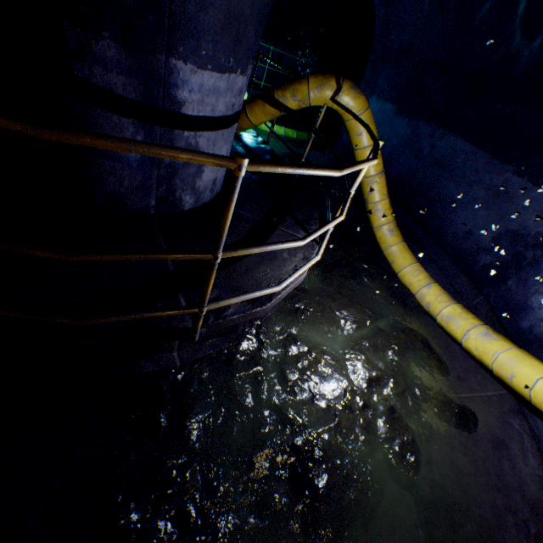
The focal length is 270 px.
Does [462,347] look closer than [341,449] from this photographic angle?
No

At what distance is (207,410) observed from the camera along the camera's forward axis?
2359mm

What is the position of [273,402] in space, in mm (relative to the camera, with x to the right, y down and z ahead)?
(20, 1251, 2592)

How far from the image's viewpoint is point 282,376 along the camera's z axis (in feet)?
9.10

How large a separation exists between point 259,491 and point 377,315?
268cm

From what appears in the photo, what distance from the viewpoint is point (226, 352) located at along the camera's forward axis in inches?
106

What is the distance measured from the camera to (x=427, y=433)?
2908mm

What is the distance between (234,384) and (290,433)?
2.15 ft

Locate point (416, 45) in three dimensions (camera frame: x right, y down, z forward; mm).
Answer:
(3064, -4789, 5750)

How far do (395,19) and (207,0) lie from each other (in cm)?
644

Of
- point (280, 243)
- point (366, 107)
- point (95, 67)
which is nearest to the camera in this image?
point (280, 243)

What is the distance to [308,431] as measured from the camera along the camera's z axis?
96.7 inches

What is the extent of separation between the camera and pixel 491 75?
4.66 m

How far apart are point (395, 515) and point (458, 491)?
69 cm

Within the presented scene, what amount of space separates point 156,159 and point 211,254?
1.42 m

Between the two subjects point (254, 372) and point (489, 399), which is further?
point (489, 399)

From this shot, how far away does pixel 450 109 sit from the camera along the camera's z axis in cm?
538

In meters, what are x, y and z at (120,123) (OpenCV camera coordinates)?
(-1.14, -1.11, 2.04)

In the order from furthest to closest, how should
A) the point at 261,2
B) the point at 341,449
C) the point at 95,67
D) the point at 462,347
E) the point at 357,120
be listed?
the point at 462,347
the point at 357,120
the point at 341,449
the point at 261,2
the point at 95,67

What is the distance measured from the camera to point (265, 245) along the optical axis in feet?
5.30

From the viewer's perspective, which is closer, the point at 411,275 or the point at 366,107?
the point at 366,107

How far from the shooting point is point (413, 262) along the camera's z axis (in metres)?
4.54

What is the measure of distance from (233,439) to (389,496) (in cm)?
154
